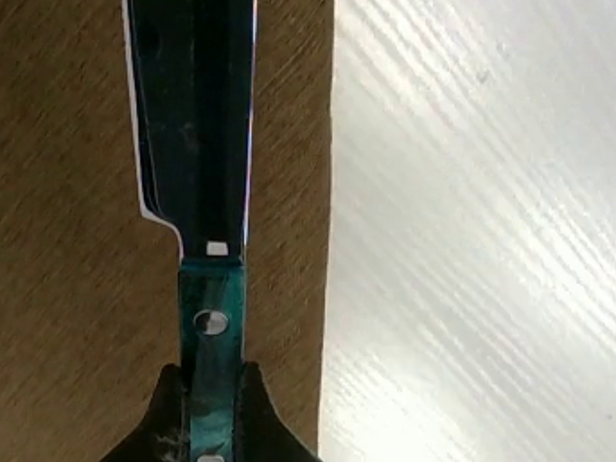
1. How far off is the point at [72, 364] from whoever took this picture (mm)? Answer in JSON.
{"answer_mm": 195}
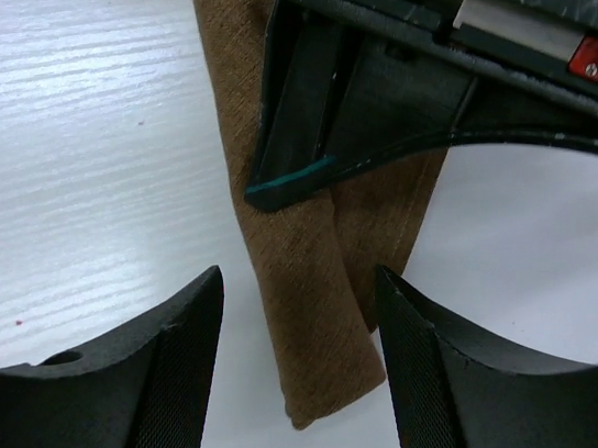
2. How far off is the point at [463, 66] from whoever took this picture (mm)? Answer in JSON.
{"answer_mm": 106}
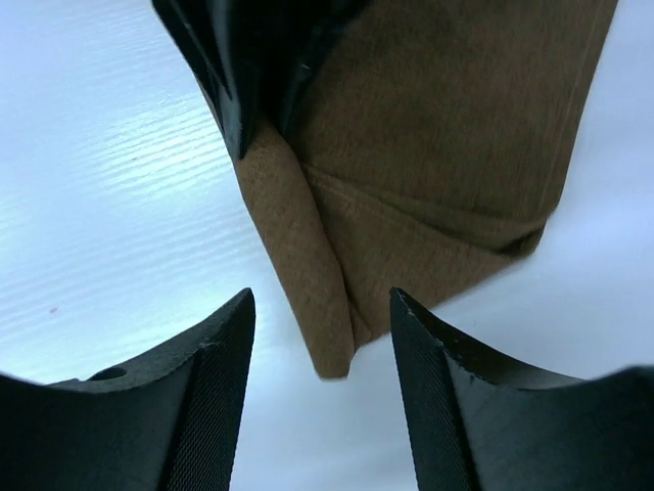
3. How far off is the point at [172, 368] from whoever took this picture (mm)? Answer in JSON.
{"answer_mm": 83}
